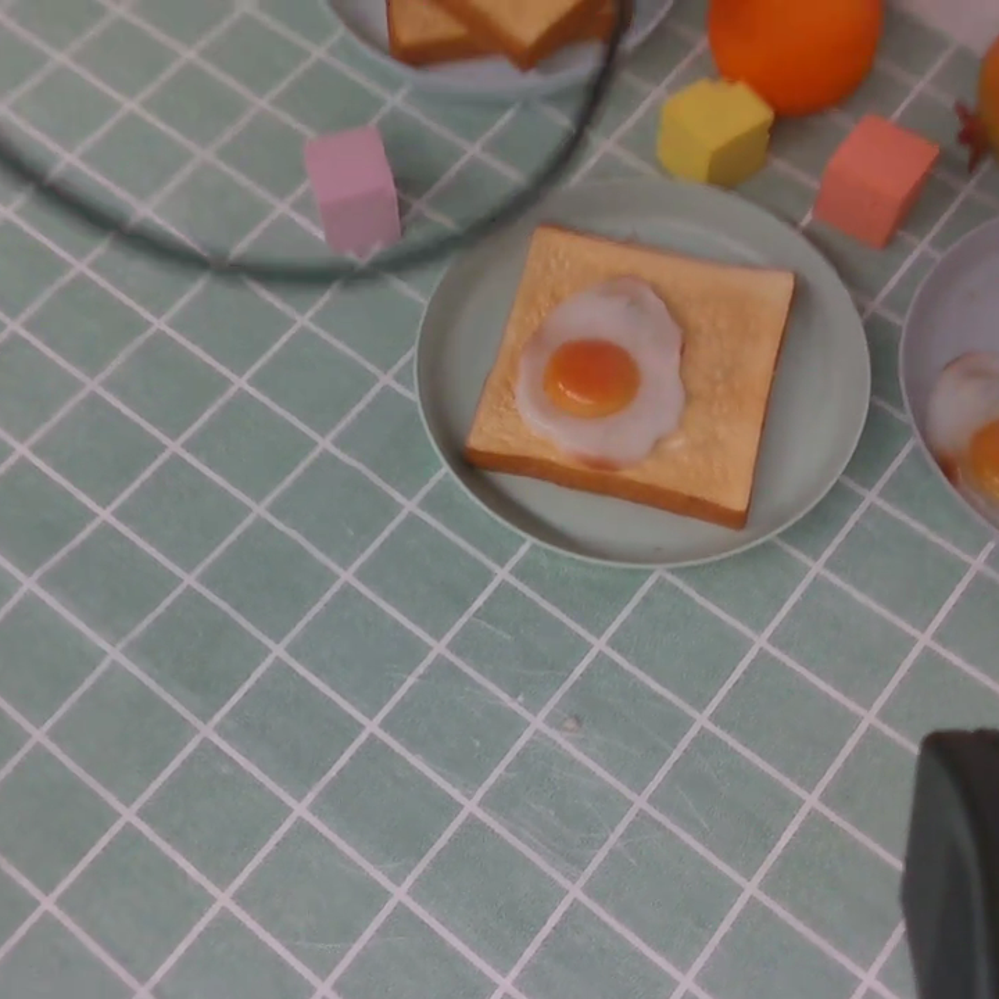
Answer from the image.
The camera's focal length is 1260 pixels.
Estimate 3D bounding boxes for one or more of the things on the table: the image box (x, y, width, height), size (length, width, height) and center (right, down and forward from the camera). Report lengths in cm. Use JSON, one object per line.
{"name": "pink block", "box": [304, 126, 97, 129], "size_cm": [3.6, 3.3, 3.9], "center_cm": [-6.5, -13.5, 56.3]}
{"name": "orange block", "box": [814, 115, 125, 133], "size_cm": [3.9, 3.8, 3.5], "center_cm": [16.6, -13.8, 56.2]}
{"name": "yellow block", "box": [658, 79, 116, 108], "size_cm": [4.4, 3.8, 3.6], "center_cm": [9.6, -16.0, 57.4]}

